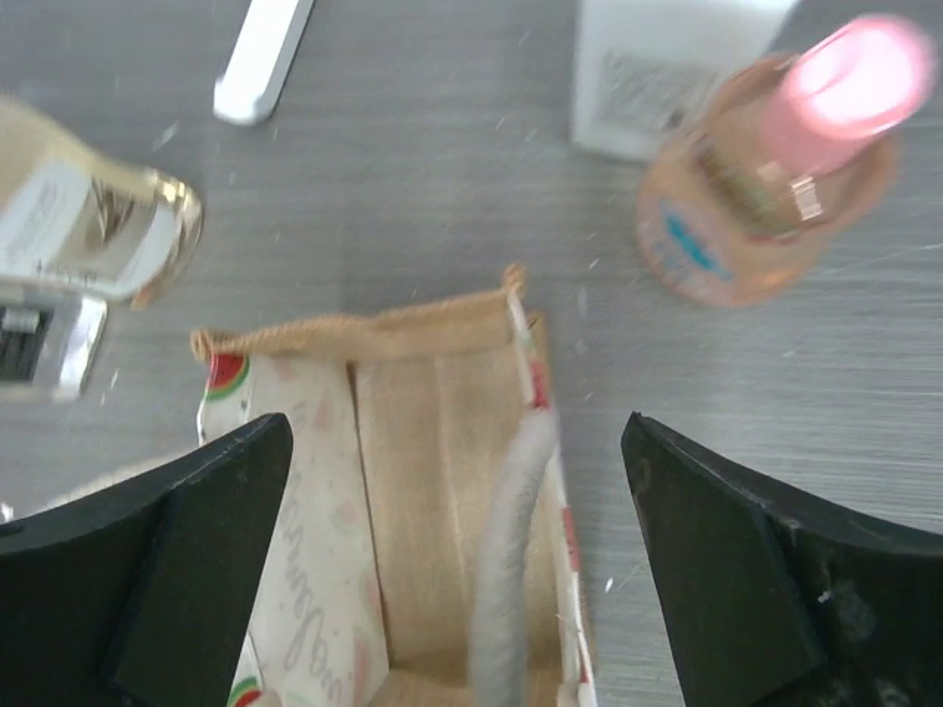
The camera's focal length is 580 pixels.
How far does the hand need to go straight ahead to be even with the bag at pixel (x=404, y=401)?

13.5 cm.

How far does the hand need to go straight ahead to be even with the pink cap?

6.6 cm.

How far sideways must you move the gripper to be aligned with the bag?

Left by 3.6 cm.

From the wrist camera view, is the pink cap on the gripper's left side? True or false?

False.

